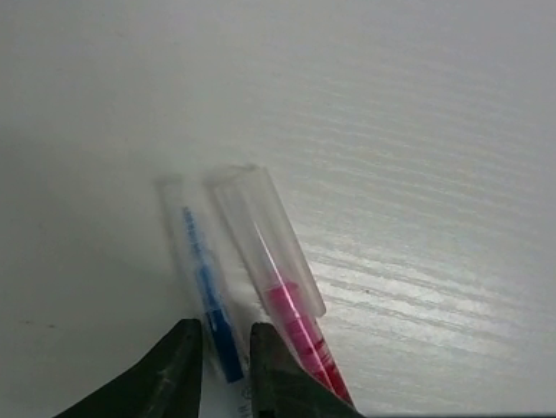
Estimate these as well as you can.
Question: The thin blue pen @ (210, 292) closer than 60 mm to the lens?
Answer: no

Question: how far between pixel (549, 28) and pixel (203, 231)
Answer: about 110 mm

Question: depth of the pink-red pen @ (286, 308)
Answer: about 149 mm

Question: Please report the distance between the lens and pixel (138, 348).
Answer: about 144 mm

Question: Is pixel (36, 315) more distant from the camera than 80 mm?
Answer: yes

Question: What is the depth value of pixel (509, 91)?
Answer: about 161 mm

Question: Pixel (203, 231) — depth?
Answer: about 146 mm

